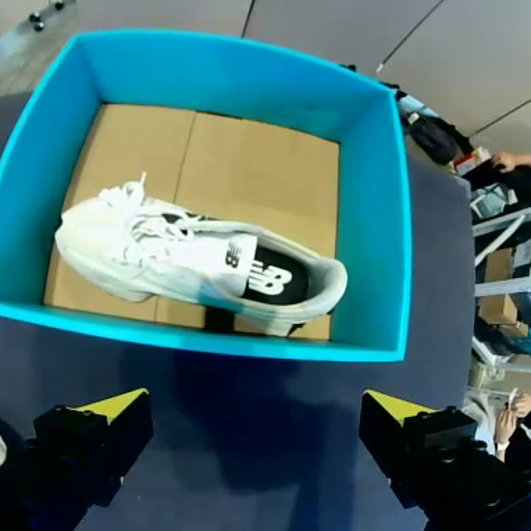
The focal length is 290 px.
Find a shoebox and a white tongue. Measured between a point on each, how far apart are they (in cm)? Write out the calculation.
Shoebox: at (248, 92), depth ≈ 30.1 cm
White tongue: at (224, 256), depth ≈ 23.5 cm
Offset in the image plane ≈ 21.5 cm
Depth offset = 30.1 − 23.5 = 6.6 cm
Distance = √(offset in the image plane² + depth offset²) = √(21.5² + 6.6²) = 22.5 cm
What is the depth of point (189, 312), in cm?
32.2
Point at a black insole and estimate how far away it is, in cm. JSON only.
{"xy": [280, 277], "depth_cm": 29.7}
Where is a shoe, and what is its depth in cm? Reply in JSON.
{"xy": [134, 245], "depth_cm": 22.7}
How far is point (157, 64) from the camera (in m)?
0.249
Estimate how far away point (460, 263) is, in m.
0.435
